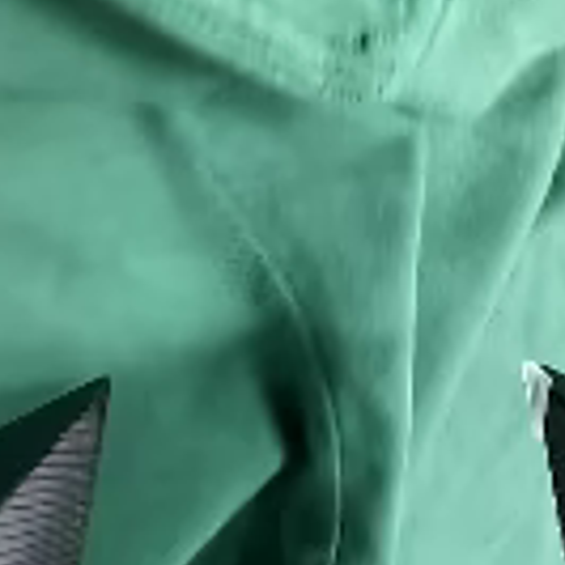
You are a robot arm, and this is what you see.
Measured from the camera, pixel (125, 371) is 187 mm away.
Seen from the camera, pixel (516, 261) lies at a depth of 248 mm.
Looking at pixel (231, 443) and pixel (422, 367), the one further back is pixel (422, 367).
